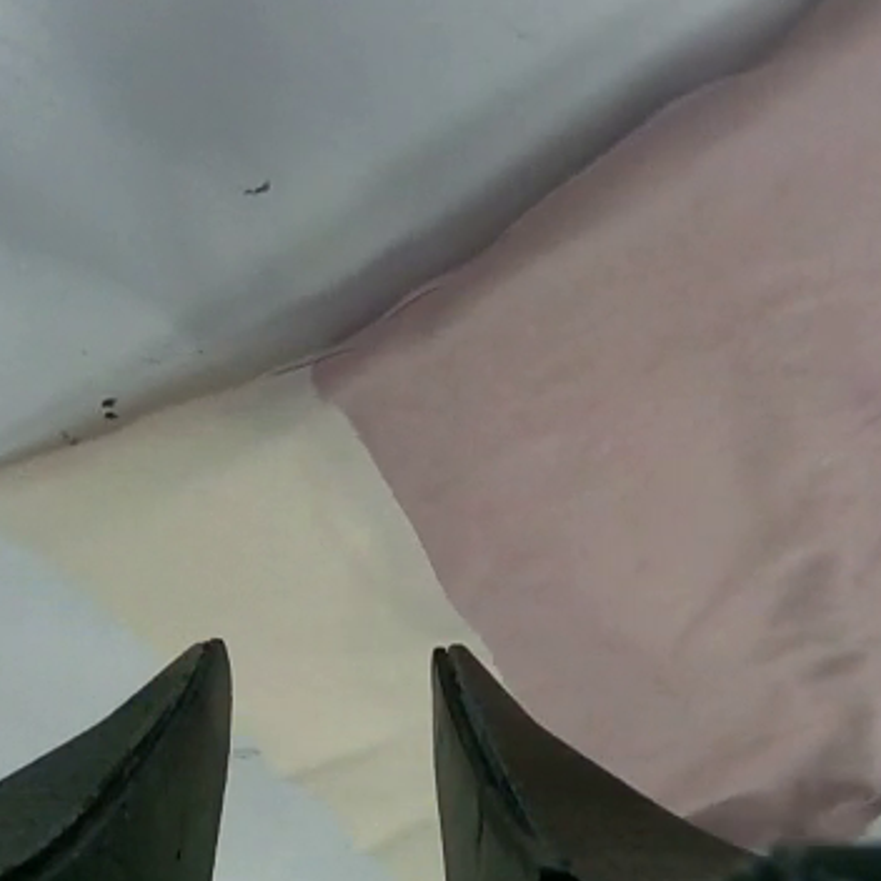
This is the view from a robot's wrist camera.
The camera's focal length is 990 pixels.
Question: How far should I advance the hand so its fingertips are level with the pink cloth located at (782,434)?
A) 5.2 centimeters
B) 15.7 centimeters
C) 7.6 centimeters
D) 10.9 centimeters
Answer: C)

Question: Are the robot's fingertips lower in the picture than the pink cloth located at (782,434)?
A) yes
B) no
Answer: A)

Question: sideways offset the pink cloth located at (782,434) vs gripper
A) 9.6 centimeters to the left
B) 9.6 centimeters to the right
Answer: B)

